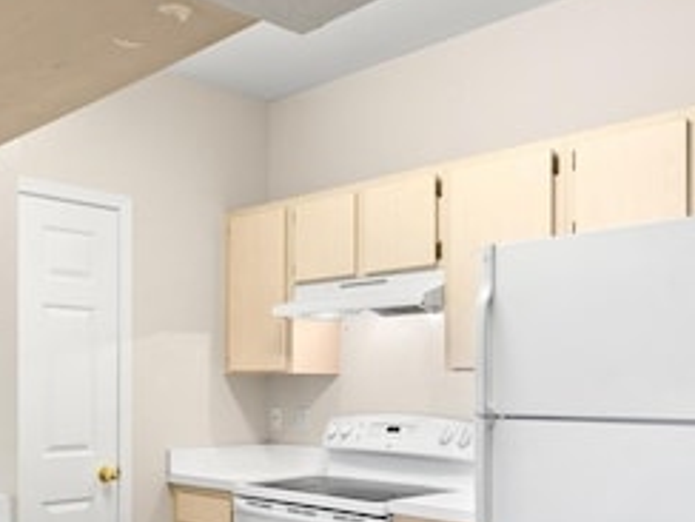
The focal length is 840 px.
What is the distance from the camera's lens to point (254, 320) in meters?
3.84

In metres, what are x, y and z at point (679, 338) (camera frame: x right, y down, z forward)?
(0.78, 0.20, 2.14)

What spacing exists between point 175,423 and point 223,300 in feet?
2.13

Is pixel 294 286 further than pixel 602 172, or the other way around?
pixel 294 286

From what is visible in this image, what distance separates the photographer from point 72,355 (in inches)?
131

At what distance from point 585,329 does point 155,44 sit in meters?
1.52

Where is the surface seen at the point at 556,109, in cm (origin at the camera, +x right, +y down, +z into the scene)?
(74, -53, 335)

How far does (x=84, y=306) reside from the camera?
3412 mm

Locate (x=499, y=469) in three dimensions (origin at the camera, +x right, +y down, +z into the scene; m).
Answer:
(0.42, 0.59, 2.39)

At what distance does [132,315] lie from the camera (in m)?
3.56

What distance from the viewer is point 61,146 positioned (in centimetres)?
341

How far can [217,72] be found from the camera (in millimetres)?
3972

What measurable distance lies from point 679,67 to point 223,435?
7.62 ft

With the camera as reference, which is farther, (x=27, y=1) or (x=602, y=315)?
(x=602, y=315)

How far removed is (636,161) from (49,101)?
6.52 ft

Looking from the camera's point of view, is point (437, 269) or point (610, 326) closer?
point (610, 326)

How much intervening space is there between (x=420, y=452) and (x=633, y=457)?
51.9 inches

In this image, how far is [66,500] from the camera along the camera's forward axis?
3.21 meters

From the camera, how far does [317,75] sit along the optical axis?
4068 mm

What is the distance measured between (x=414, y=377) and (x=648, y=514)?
154 cm

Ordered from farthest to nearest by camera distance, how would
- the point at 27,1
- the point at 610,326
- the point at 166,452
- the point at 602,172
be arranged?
1. the point at 166,452
2. the point at 602,172
3. the point at 610,326
4. the point at 27,1

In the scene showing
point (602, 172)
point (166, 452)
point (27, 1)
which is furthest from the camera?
point (166, 452)

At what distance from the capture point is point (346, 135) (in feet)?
13.3
